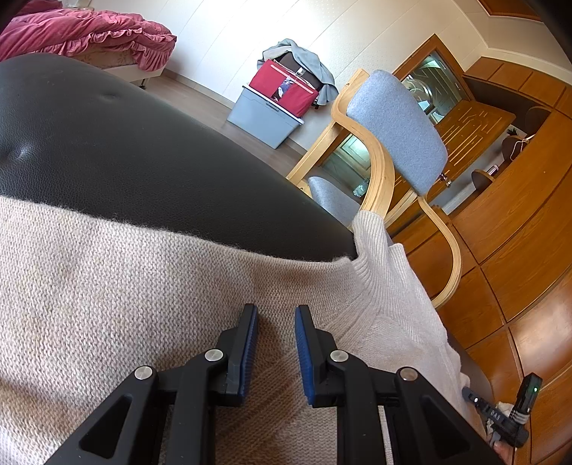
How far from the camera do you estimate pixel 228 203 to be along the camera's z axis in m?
0.178

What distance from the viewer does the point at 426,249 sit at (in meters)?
1.425

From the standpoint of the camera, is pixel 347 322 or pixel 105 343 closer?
pixel 105 343

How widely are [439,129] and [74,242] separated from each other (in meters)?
3.053

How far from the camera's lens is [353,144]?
291.3 centimetres

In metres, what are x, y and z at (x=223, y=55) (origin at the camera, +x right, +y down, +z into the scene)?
(-0.583, -1.788, 1.777)

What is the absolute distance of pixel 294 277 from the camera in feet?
0.526

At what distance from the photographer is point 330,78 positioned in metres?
1.633

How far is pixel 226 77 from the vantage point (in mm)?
1937

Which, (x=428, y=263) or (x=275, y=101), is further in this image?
(x=275, y=101)

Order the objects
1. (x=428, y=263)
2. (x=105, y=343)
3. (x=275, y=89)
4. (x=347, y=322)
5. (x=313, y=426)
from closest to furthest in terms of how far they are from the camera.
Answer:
(x=105, y=343)
(x=313, y=426)
(x=347, y=322)
(x=428, y=263)
(x=275, y=89)

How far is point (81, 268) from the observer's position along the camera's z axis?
0.072m

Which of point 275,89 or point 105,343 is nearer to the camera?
point 105,343

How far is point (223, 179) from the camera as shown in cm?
19.3

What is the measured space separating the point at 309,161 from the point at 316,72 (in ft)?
4.610

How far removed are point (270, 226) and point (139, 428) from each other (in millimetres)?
169

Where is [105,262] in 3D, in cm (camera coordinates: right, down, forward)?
(-8.1, 1.2, 8.2)

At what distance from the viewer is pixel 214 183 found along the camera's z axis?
0.183 m

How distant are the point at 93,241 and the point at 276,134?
82.95 inches

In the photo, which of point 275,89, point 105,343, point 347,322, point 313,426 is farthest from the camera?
point 275,89

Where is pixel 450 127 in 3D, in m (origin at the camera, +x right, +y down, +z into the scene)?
(1.856, -1.212, 1.951)

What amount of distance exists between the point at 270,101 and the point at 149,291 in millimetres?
2001

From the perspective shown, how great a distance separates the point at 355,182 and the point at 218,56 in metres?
2.368
